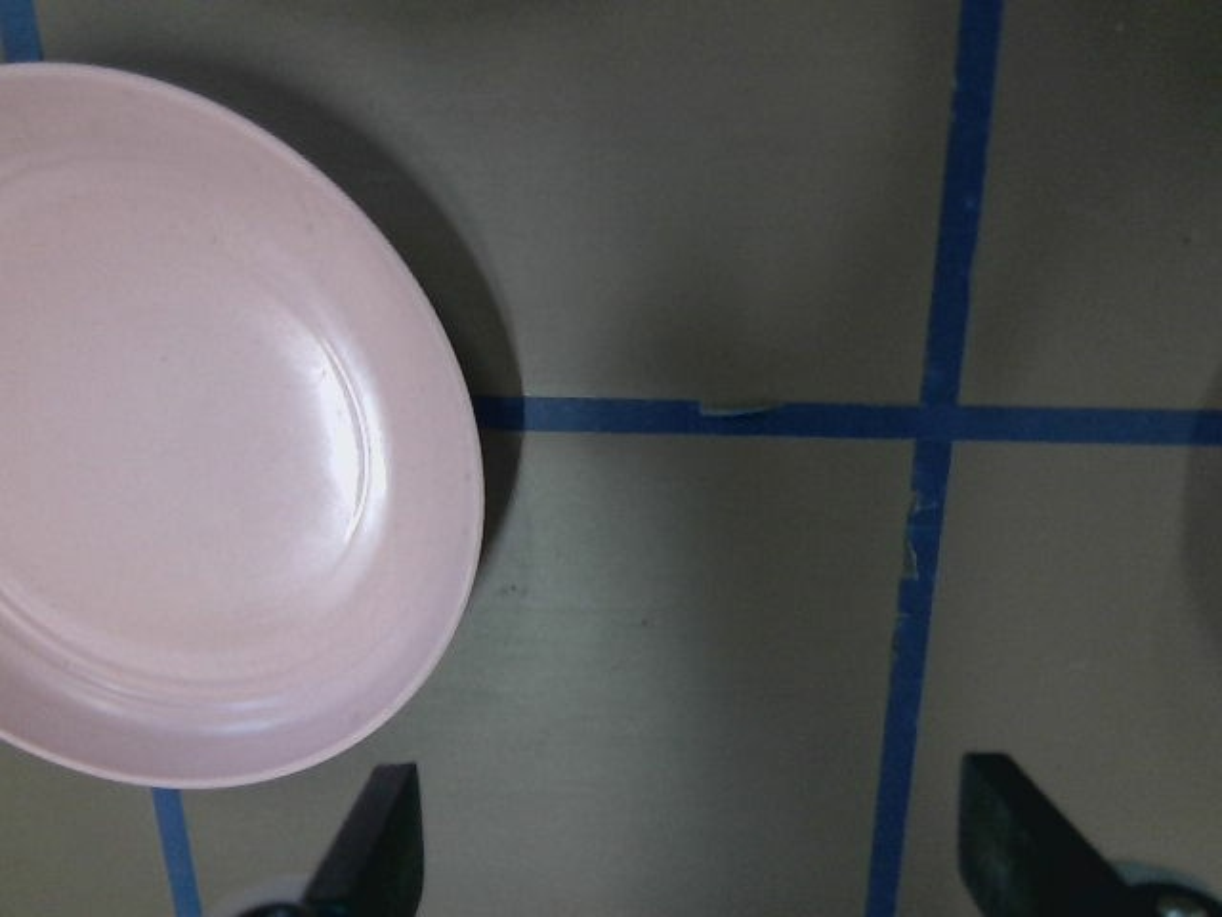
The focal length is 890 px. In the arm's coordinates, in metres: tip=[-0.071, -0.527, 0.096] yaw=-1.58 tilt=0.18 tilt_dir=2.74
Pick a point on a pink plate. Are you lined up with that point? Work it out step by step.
Pink plate: pixel (243, 486)
Where the gripper would land: (684, 560)
Error right in the image ≈ -0.128 m
Error up in the image ≈ 0.024 m
Image right, in the arm's axes = (cos(yaw), sin(yaw)) = (cos(-1.58), sin(-1.58)) = (-0.009, -1.000)
Image up, in the arm's axes = (-sin(yaw), cos(yaw)) = (1.000, -0.009)
Move = error right × image right + error up × image up = -0.128 × (-0.009, -1.000) + 0.024 × (1.000, -0.009) = (0.025, 0.128) m
New position = tip + move = (-0.071, -0.527) + (0.025, 0.128) = (-0.046, -0.399) m
Length of the move = √(0.025² + 0.128²) = 0.130 m
Lined up (within 0.02 m)? 0.130 ≥ 0.02, so no
